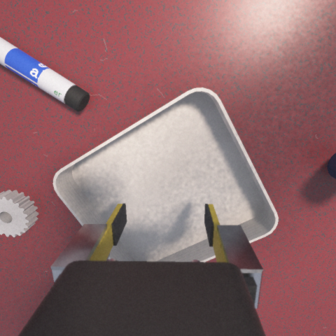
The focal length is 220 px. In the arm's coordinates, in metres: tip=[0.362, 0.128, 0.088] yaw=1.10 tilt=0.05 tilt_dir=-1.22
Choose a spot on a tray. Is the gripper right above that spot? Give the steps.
Tray: pixel (170, 182)
Spot straight below the gripper: (168, 192)
Error right in the picture ≈ 0.001 m
Error up in the picture ≈ 0.011 m
Picture right, in the arm's axes = (cos(yaw), sin(yaw)) = (cos(1.10), sin(1.10)) = (0.454, 0.891)
Picture up, in the arm's axes = (-sin(yaw), cos(yaw)) = (-0.891, 0.454)
Move = error right × picture right + error up × picture up = 0.001 × (0.454, 0.891) + 0.011 × (-0.891, 0.454) = (-0.009, 0.006) m
Goal = tip + move = (0.362, 0.128) + (-0.009, 0.006) = (0.353, 0.134) m
Length of the move = √((-0.009)² + 0.006²) = 0.011 m
Lined up (within 0.02 m)? 0.011 < 0.02, so yes
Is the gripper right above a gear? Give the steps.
Gear: pixel (17, 209)
Spot straight below the gripper: (168, 192)
Error right in the picture ≈ -0.142 m
Error up in the picture ≈ -0.014 m
Picture right, in the arm's axes = (cos(yaw), sin(yaw)) = (cos(1.10), sin(1.10)) = (0.454, 0.891)
Picture up, in the arm's axes = (-sin(yaw), cos(yaw)) = (-0.891, 0.454)
Move = error right × picture right + error up × picture up = -0.142 × (0.454, 0.891) + (-0.014) × (-0.891, 0.454) = (-0.052, -0.133) m
Goal = tip + move = (0.362, 0.128) + (-0.052, -0.133) = (0.310, -0.005) m
Length of the move = √((-0.052)² + (-0.133)²) = 0.143 m
Lined up (within 0.02 m)? 0.143 ≥ 0.02, so no
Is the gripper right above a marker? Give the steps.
Marker: pixel (19, 62)
Spot straight below the gripper: (168, 192)
Error right in the picture ≈ -0.109 m
Error up in the picture ≈ 0.111 m
Picture right, in the arm's axes = (cos(yaw), sin(yaw)) = (cos(1.10), sin(1.10)) = (0.454, 0.891)
Picture up, in the arm's axes = (-sin(yaw), cos(yaw)) = (-0.891, 0.454)
Move = error right × picture right + error up × picture up = -0.109 × (0.454, 0.891) + 0.111 × (-0.891, 0.454) = (-0.148, -0.047) m
Goal = tip + move = (0.362, 0.128) + (-0.148, -0.047) = (0.214, 0.081) m
Length of the move = √((-0.148)² + (-0.047)²) = 0.155 m
Lined up (within 0.02 m)? 0.155 ≥ 0.02, so no
